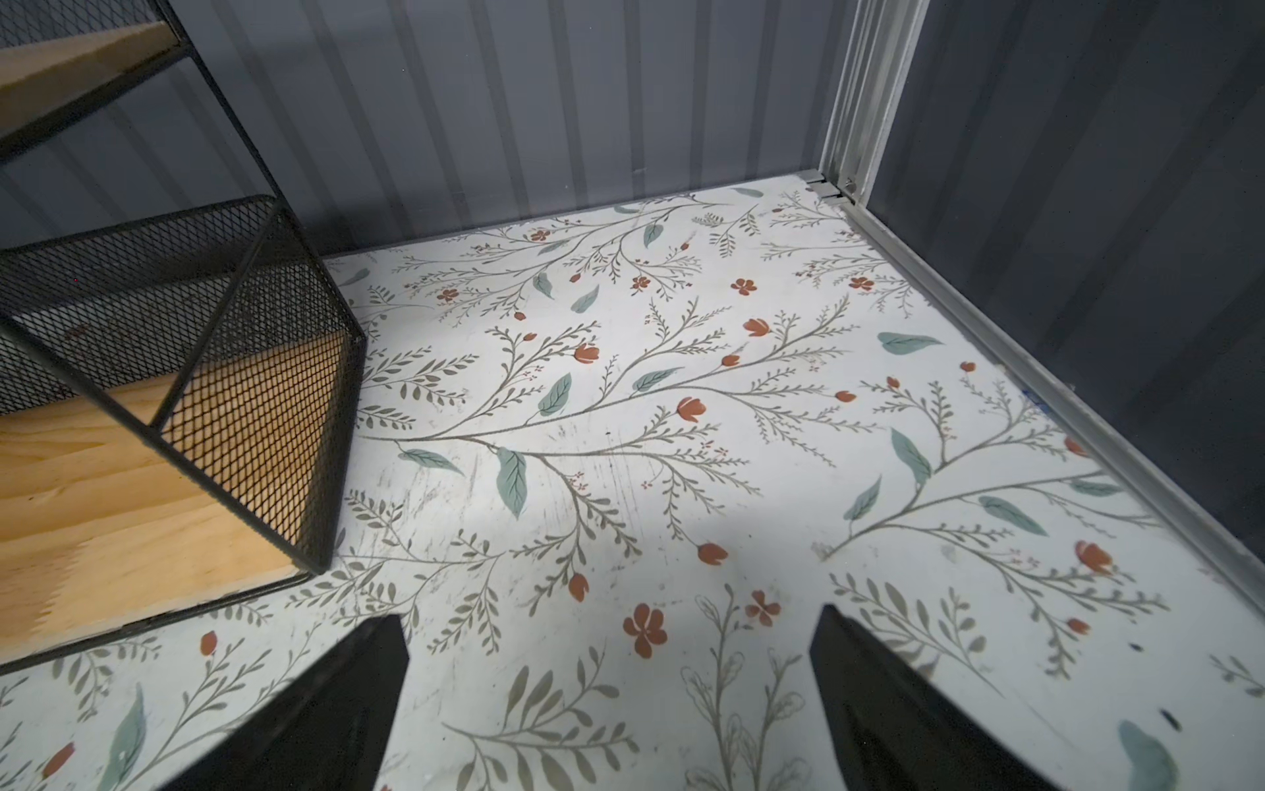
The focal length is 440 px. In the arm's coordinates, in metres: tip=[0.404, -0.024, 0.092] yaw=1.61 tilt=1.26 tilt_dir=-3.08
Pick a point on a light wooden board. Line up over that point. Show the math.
Light wooden board: at (120, 545)
Going straight down, the gripper lands at: (635, 728)
Error right in the image: about -0.231 m
Error up in the image: about 0.062 m
Image right, in the arm's axes = (cos(yaw), sin(yaw)) = (cos(1.61), sin(1.61)) = (-0.039, 0.999)
Image up, in the arm's axes = (-sin(yaw), cos(yaw)) = (-0.999, -0.039)
Move = error right * image right + error up * image up = -0.231 * (-0.039, 0.999) + 0.062 * (-0.999, -0.039) = (-0.053, -0.233) m
Goal = tip + move = (0.404, -0.024) + (-0.053, -0.233) = (0.351, -0.257) m
Distance to move = sqrt((-0.053)^2 + (-0.233)^2) = 0.239 m
Lined up to begin with (within 0.02 m)? 0.239 >= 0.02, so no
